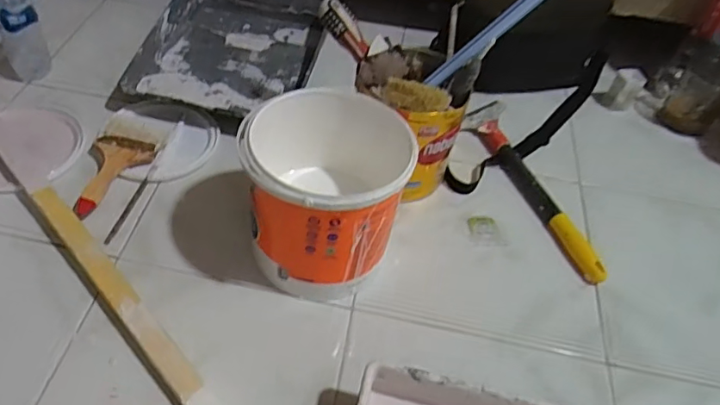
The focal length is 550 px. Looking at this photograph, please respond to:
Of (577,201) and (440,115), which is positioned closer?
(440,115)

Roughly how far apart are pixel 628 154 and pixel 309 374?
2.438 feet

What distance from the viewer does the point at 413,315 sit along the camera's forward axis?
0.69 m

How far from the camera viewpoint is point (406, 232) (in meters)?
0.79

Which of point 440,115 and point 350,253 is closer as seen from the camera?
point 350,253

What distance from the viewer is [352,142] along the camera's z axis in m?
0.71

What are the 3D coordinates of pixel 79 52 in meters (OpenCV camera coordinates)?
(-0.512, -0.273, 0.968)

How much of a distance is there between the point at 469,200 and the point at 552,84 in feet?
1.19

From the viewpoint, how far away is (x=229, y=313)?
64.7 centimetres

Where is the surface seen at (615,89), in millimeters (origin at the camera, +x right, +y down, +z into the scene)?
(448, -199, 1043)

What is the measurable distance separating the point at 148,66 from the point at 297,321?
0.54 metres

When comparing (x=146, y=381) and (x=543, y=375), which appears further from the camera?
(x=543, y=375)

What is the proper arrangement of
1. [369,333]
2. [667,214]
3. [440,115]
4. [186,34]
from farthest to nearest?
[186,34] > [667,214] > [440,115] > [369,333]

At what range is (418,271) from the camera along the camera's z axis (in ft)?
2.47

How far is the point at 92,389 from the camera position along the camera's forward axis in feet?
1.86

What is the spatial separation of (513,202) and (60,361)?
639mm

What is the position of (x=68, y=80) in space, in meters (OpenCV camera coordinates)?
(-0.510, -0.214, 0.924)

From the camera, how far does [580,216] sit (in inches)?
34.19

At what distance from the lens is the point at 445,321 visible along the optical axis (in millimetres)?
692

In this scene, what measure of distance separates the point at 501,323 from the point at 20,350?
0.57 meters

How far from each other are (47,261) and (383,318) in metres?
0.43

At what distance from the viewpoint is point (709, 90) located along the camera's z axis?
0.99 meters

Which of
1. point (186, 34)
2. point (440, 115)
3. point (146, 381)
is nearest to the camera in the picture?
point (146, 381)
